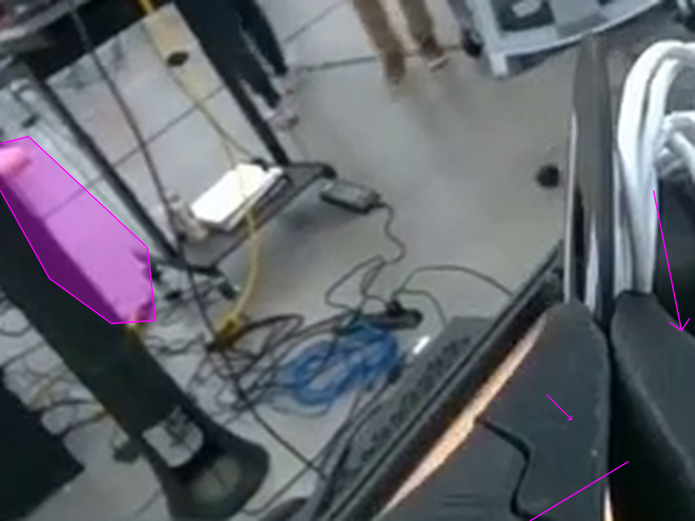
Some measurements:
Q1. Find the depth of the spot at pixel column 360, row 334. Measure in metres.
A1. 2.42 m

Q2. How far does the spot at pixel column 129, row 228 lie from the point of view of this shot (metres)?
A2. 3.60 m

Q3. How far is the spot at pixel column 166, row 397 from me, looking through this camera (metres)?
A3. 2.12 m

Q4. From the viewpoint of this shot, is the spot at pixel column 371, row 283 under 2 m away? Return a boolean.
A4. false

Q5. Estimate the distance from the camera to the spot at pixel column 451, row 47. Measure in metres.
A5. 3.91 m

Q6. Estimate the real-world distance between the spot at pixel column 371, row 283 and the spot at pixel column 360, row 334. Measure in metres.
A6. 0.24 m

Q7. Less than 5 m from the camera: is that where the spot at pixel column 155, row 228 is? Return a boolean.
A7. true

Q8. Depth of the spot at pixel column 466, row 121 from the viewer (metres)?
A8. 3.23 m

